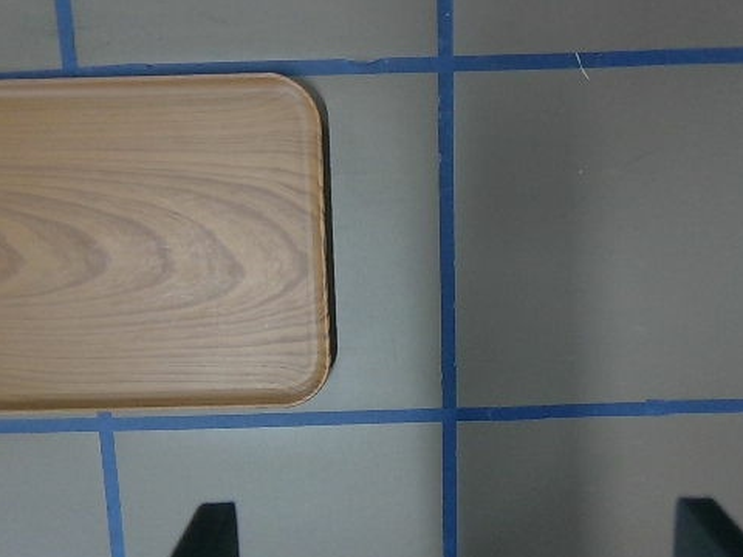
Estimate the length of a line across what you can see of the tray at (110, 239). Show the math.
Actual size ≈ 22.3 cm
Edge pixels: (108, 79), (114, 407)
Size in pixels = √((114 - 108)² + (407 - 79)²) = 328 px
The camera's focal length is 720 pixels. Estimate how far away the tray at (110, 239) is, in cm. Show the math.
Distance from the camera = focal length · actual size / size in pixels = 720 · 22.3 / 328 = 49.0 cm
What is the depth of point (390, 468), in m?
0.51
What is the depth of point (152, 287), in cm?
48.5
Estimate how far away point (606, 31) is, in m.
0.46
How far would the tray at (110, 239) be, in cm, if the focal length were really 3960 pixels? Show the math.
Distance from the camera = focal length · actual size / size in pixels = 3960 · 22.3 / 328 = 269.2 cm
